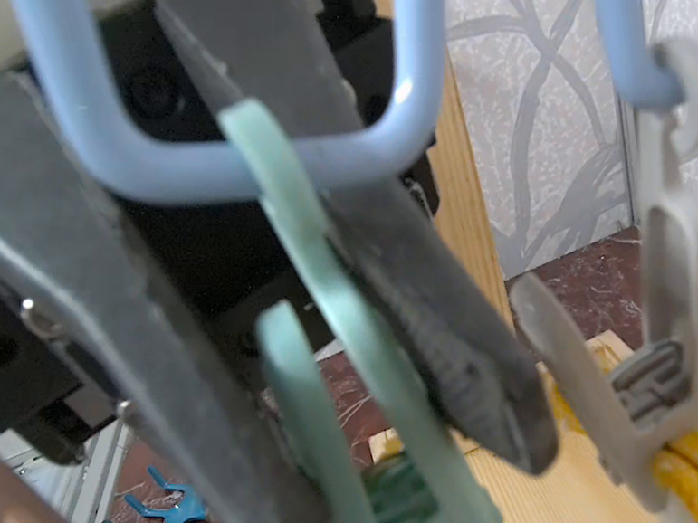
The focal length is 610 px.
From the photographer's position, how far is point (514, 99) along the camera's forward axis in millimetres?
746

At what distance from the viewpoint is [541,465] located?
0.192 feet

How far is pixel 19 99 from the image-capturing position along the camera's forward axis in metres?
0.09

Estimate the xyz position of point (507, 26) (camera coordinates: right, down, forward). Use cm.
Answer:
(18.9, -25.1, 71.7)

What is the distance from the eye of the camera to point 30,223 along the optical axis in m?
0.08

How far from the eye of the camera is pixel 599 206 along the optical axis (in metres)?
0.80

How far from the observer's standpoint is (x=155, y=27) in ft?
0.34

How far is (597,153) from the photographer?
2.545 ft

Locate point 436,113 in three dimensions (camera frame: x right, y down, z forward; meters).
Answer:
(0.010, -0.014, 0.066)

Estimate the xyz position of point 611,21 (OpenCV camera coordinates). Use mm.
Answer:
(31, -26, 70)

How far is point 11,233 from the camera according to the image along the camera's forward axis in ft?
0.25

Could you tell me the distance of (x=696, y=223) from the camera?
0.08m
